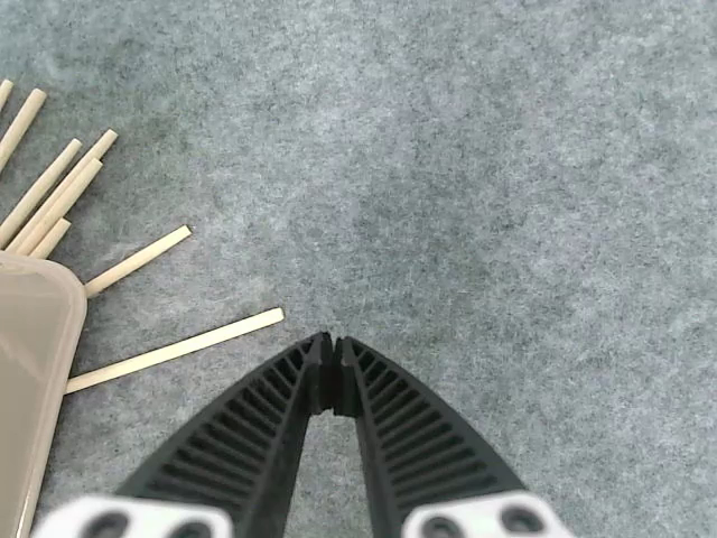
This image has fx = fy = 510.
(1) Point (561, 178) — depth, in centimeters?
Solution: 19.8 centimeters from the camera.
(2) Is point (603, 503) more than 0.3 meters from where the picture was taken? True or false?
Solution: False.
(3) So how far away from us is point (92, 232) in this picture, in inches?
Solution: About 8.3 inches.
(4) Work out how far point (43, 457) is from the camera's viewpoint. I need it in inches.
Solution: The camera is 7.8 inches from point (43, 457).
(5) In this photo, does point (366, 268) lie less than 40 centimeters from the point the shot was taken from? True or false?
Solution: True.
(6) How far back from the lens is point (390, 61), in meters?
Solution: Depth: 0.211 meters.
